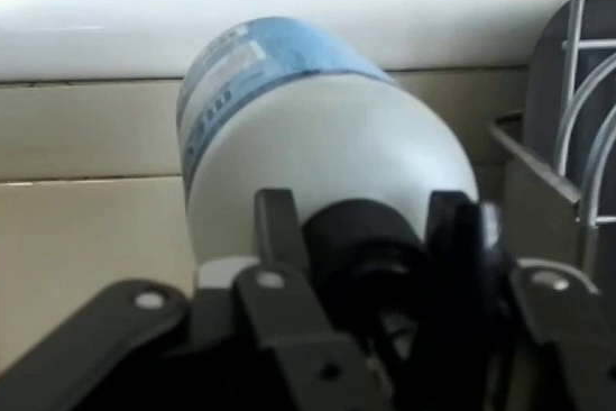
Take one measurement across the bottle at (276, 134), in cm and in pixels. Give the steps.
Actual size ≈ 6.2 cm
Edge pixels: (180, 145), (438, 117)
Size in pixels = √((438 - 180)² + (145 - 117)²) = 260 px
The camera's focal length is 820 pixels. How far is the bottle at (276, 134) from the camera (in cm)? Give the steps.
Distance = focal length × actual size / size in pixels = 820 × 6.2 / 260 = 19.6 cm
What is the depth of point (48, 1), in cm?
34.9
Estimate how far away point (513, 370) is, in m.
0.123
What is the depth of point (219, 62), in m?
0.222
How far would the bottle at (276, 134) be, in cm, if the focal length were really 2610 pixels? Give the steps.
Distance = focal length × actual size / size in pixels = 2610 × 6.2 / 260 = 62.2 cm
